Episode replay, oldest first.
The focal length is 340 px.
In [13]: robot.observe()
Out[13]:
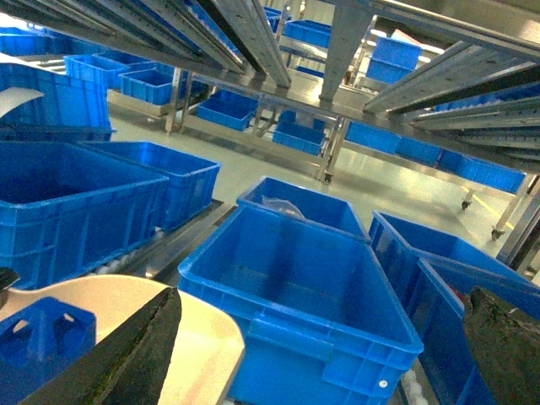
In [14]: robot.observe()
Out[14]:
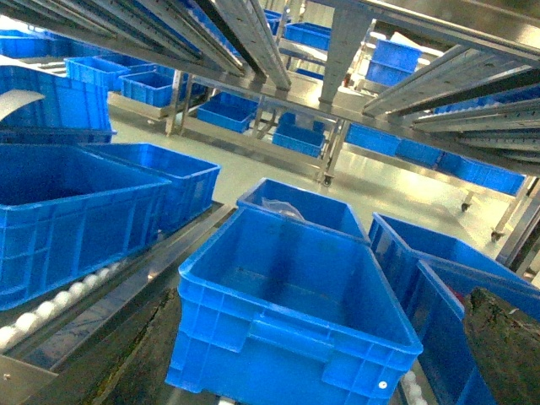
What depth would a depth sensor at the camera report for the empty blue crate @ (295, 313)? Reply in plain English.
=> It's 399 mm away.
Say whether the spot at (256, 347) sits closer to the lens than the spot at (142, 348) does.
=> no
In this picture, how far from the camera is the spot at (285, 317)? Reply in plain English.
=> Somewhere near 395 mm.
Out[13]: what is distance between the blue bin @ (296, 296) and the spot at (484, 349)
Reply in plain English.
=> Around 730 mm.
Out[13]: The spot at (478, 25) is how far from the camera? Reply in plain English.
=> I'd estimate 208 mm.
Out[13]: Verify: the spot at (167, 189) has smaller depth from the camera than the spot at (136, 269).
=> no
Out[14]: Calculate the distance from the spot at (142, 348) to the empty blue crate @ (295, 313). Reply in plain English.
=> Somewhere around 337 mm.
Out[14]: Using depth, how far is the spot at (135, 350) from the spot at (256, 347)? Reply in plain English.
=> Approximately 362 mm.
